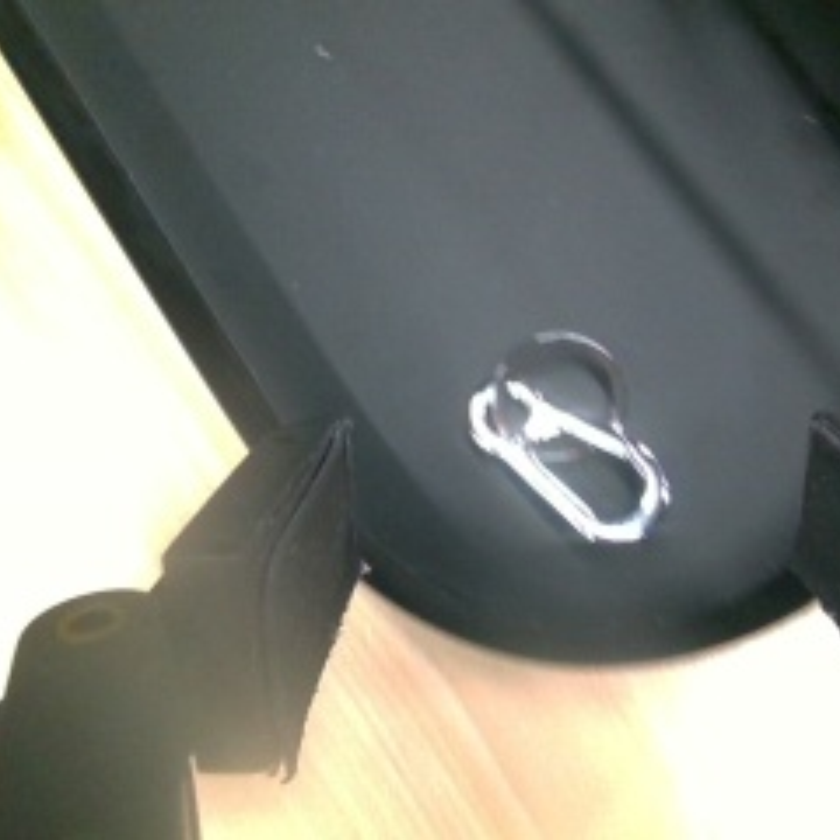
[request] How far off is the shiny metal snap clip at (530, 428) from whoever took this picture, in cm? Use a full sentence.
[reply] The estimated depth of the shiny metal snap clip at (530, 428) from the camera is 17.7 centimetres.
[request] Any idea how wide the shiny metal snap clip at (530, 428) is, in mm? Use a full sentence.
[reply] The shiny metal snap clip at (530, 428) is approximately 31 millimetres in width.
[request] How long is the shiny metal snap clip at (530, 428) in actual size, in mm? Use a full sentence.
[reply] The estimated length of the shiny metal snap clip at (530, 428) is 49 millimetres.
